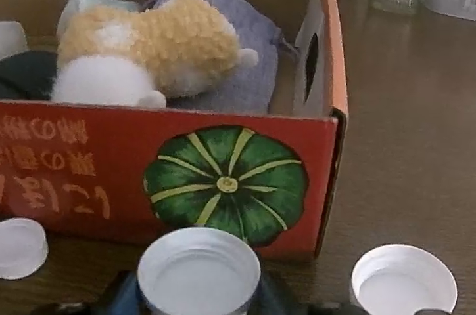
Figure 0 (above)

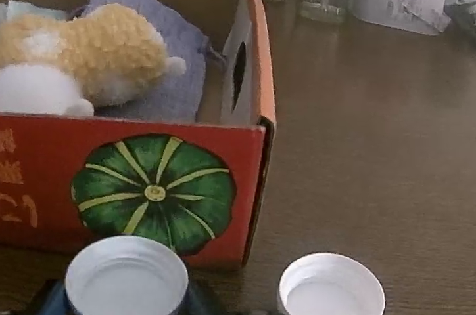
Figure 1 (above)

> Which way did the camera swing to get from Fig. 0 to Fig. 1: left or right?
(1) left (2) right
2
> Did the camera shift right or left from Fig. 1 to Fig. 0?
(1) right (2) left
2
